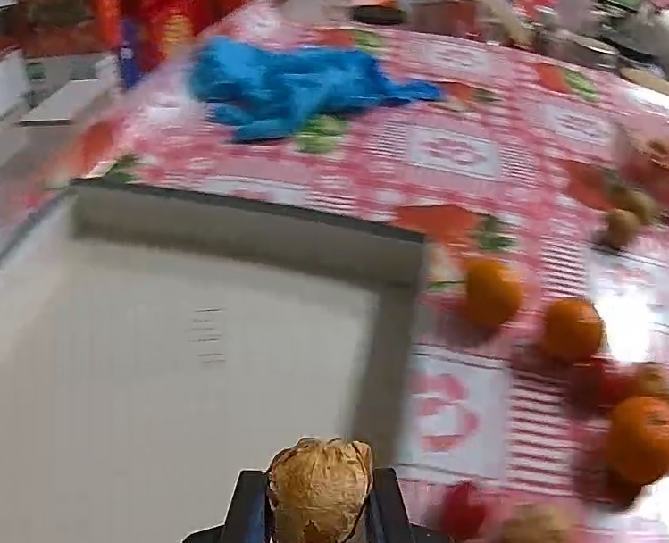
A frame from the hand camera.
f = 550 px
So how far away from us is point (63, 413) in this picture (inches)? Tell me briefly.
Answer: The scene depth at point (63, 413) is 8.5 in.
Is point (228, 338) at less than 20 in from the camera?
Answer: Yes.
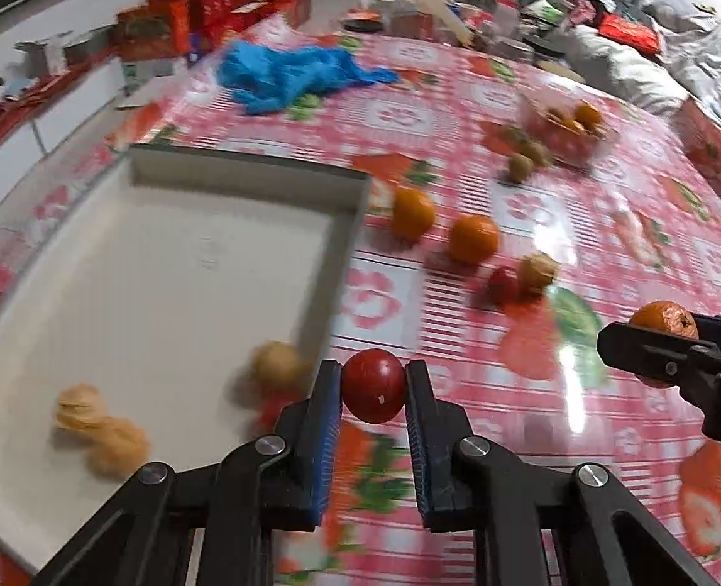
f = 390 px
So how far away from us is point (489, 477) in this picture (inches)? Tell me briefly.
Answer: The scene depth at point (489, 477) is 2.7 in.
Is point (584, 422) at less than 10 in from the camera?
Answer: Yes.
